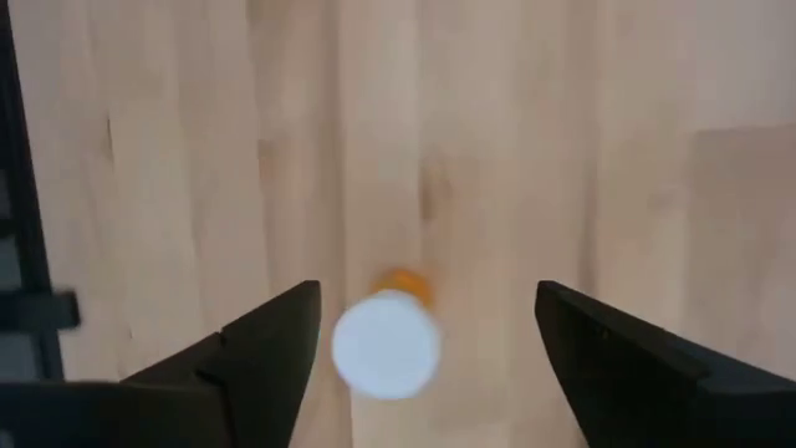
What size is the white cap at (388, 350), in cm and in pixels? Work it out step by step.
Actual span: about 4.4 cm
Edges: (357, 303), (416, 393)
Span in pixels = sqrt((416 - 357)^2 + (393 - 303)^2) = 108 px
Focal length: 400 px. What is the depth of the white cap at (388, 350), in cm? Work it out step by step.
Depth = focal length * actual span / span in pixels = 400 * 4.4 / 108 = 16.3 cm
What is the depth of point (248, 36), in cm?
22.0
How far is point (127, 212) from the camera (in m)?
0.24
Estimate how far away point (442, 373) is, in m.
0.23
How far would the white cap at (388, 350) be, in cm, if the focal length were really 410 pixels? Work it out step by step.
Depth = focal length * actual span / span in pixels = 410 * 4.4 / 108 = 16.7 cm
